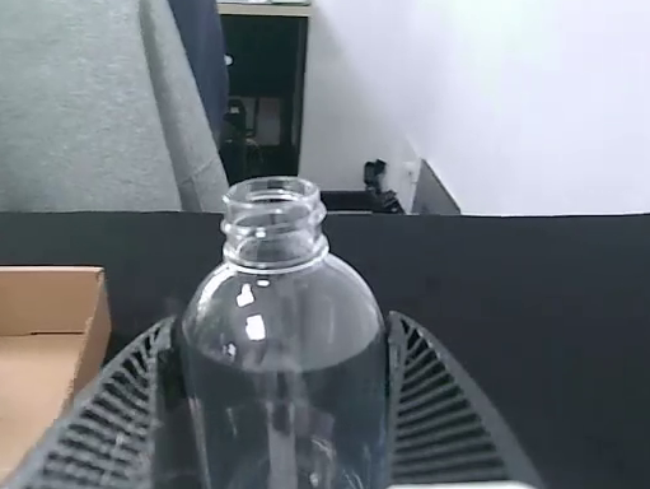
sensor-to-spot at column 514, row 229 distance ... 19.2 inches
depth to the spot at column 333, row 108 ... 54.7 inches
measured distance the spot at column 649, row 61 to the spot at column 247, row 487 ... 25.2 inches
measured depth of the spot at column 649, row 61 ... 23.7 inches
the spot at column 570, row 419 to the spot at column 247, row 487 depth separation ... 8.4 inches
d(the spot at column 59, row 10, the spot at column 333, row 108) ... 37.7 inches
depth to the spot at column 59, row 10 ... 18.7 inches
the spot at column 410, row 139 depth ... 49.4 inches
